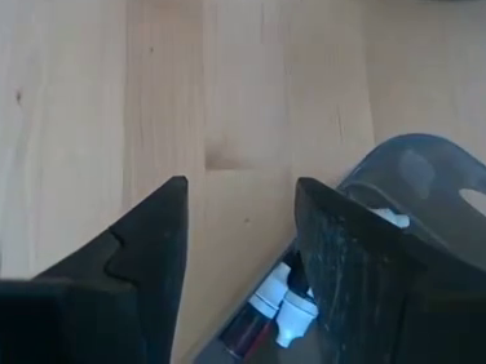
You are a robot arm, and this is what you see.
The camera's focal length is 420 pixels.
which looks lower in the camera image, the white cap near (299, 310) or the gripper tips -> The white cap near (299, 310)
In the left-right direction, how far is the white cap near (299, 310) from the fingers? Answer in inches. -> Right: 1.4 in
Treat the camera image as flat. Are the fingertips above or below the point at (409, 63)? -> Below
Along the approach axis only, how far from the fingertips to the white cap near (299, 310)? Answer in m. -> About 0.061 m
